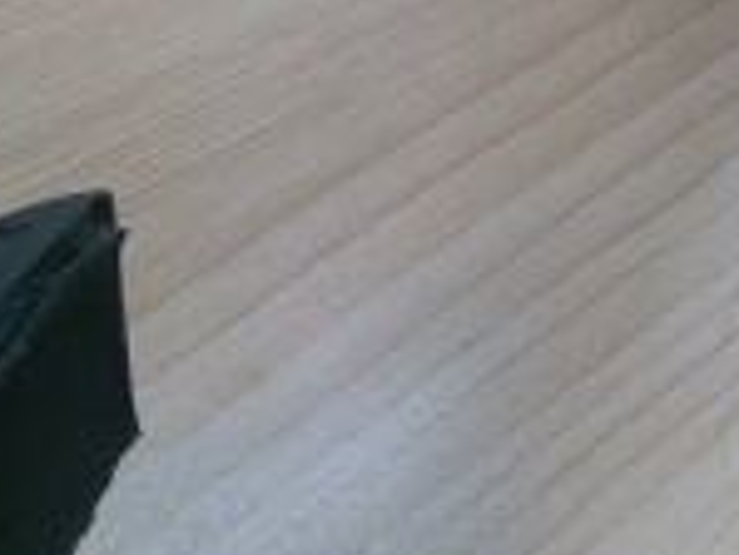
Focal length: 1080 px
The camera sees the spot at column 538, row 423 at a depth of 17.5 centimeters.
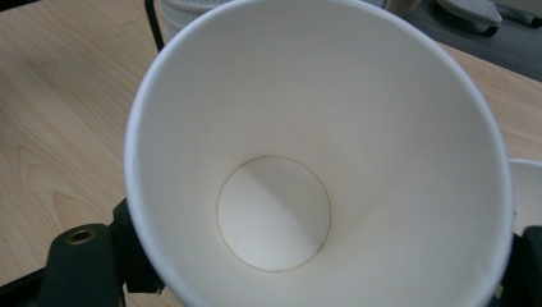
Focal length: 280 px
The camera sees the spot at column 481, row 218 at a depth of 6.3 centimeters.
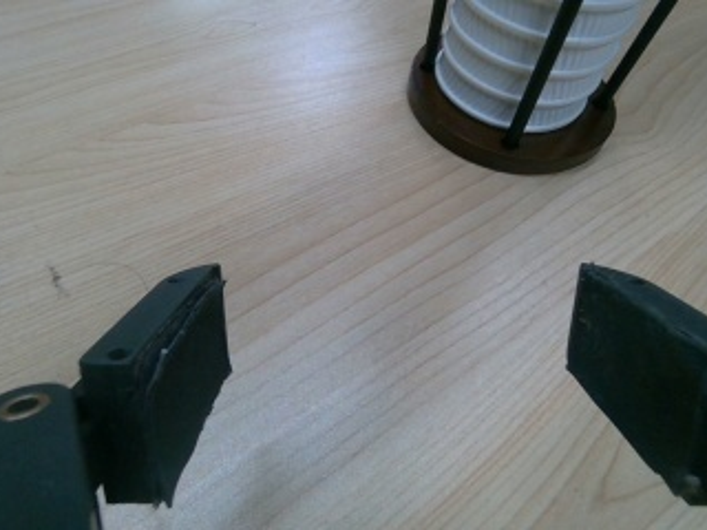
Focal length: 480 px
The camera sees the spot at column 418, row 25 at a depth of 29.3 centimeters.
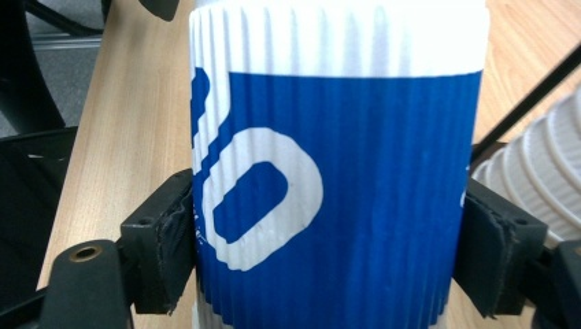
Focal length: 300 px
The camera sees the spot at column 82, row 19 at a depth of 108.5 centimeters.
